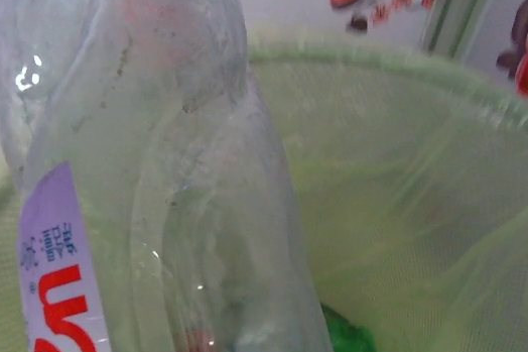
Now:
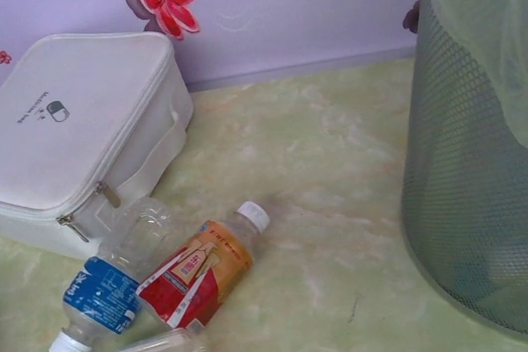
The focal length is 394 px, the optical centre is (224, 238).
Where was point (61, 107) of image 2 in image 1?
out of view
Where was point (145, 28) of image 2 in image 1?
out of view
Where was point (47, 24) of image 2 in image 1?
out of view
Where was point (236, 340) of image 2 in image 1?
out of view
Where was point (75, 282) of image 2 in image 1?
out of view
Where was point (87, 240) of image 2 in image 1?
out of view
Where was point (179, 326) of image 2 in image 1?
out of view
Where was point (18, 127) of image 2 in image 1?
out of view
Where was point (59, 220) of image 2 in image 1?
out of view
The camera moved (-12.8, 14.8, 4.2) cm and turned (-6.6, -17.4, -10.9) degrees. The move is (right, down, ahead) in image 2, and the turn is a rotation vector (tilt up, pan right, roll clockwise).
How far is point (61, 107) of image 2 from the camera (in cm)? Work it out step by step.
Same point in image 1: out of view, so can't triangulate
Depth ≈ 42.4 cm
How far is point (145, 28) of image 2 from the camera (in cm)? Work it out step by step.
Same point in image 1: out of view, so can't triangulate
Depth ≈ 48.8 cm
